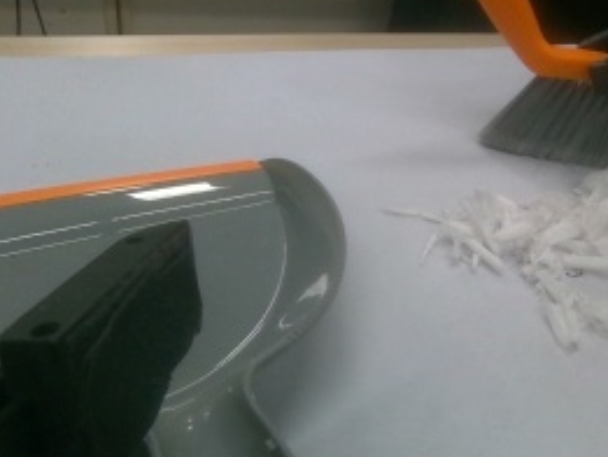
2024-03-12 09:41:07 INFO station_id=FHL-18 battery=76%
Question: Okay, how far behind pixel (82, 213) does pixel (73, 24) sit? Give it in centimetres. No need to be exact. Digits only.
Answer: 112

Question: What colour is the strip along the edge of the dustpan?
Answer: The strip along the edge of the dustpan is orange.

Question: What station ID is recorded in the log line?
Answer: The recorded station ID is FHL-18.

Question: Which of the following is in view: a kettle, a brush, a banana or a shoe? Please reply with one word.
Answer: Brush

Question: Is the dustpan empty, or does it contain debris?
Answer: Visibly empty

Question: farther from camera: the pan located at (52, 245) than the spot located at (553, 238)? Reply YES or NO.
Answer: NO.

